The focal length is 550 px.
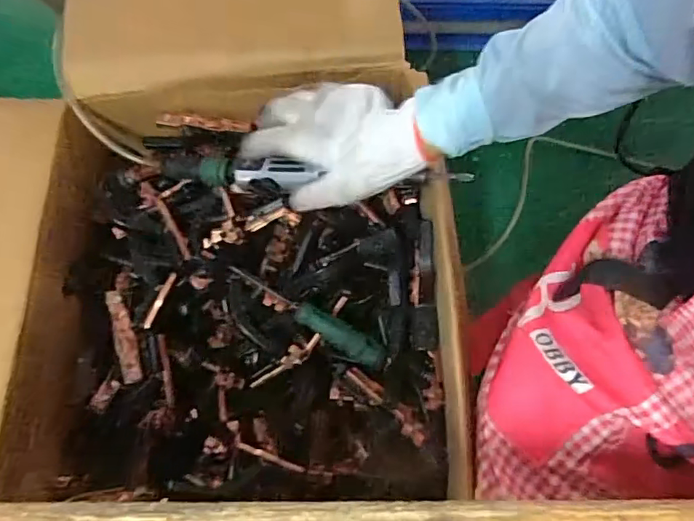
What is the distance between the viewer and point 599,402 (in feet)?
1.210

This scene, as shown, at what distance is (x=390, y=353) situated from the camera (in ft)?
1.715

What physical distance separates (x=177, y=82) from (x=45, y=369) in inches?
11.53

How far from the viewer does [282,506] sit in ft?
1.021

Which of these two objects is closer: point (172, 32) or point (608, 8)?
point (608, 8)

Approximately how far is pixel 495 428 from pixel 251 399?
0.276 meters

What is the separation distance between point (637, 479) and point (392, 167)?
285 millimetres

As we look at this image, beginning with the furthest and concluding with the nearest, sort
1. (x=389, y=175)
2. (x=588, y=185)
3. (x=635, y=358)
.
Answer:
(x=588, y=185)
(x=389, y=175)
(x=635, y=358)

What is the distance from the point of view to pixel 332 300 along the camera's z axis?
55.1 cm

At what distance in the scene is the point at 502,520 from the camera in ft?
0.966

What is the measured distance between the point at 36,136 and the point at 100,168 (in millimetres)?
62

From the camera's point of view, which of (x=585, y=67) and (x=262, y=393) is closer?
(x=585, y=67)

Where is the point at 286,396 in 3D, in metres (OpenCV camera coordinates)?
(-0.060, 0.137, 0.582)

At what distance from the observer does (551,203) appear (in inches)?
43.61

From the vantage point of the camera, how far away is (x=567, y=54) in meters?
0.344

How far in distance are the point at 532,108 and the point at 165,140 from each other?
41.5 centimetres

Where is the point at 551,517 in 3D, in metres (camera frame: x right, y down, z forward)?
(0.109, 0.135, 0.292)

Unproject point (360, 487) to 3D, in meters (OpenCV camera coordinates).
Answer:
(0.014, 0.200, 0.504)

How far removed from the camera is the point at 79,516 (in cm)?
31.9

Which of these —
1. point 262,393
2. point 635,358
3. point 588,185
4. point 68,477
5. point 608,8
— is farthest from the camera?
point 588,185

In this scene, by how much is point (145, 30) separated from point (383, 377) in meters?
0.403

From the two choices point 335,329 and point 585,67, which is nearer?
point 585,67

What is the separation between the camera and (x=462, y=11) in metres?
1.144
